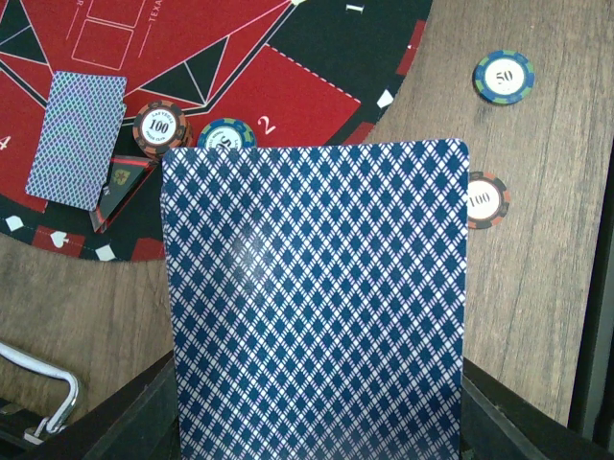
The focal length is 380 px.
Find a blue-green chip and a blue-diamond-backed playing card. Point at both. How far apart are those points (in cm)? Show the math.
Blue-green chip: at (504, 76), depth ≈ 26.3 cm
Blue-diamond-backed playing card: at (317, 261), depth ≈ 7.4 cm
Difference across the image ≈ 17.9 cm
Depth difference = 26.3 - 7.4 = 18.9 cm
Straight-line distance = sqrt(difference across the image^2 + depth difference^2) = sqrt(17.9^2 + 18.9^2) = 26.0 cm
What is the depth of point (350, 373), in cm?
7.6
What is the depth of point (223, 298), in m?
0.076
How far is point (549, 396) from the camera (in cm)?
24.2
